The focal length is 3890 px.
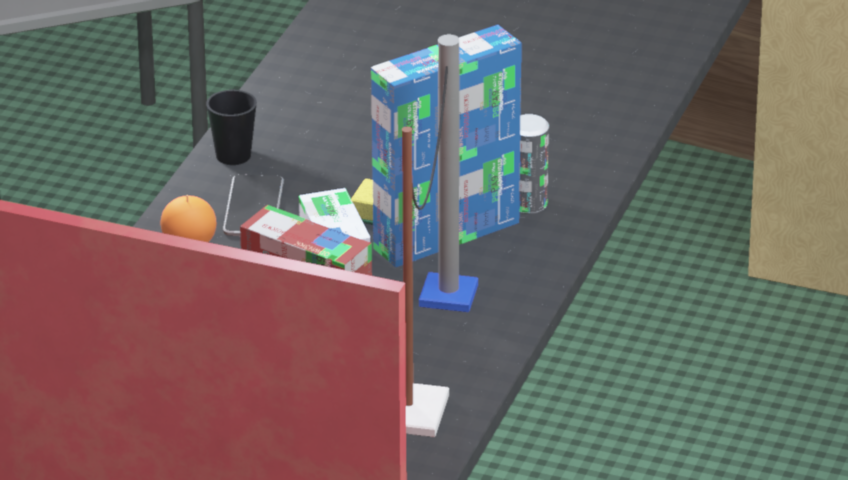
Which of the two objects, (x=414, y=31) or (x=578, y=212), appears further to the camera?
(x=414, y=31)

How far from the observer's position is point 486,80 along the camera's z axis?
520.2cm

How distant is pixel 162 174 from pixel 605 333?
0.935 m

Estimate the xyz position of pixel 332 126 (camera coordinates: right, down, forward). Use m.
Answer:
(-0.131, -0.163, 5.575)

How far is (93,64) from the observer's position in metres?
7.400

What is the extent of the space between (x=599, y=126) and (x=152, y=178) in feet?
5.473

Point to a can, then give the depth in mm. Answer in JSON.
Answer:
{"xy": [533, 164], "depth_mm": 5334}

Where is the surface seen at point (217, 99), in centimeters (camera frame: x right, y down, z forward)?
(-29.1, -19.8, 548.5)

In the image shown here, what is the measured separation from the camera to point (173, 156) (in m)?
7.128

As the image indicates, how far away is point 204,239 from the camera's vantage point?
528.3 centimetres

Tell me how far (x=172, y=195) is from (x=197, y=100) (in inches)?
56.43

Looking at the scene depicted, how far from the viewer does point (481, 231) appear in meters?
5.331

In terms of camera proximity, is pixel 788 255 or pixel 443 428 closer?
pixel 443 428

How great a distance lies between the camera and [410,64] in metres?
5.157

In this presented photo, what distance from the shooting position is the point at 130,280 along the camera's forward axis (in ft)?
15.064

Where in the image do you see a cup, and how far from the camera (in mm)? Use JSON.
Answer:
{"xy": [232, 125], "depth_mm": 5443}

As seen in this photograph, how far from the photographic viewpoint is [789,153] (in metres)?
6.627

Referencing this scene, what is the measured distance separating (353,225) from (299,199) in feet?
0.341
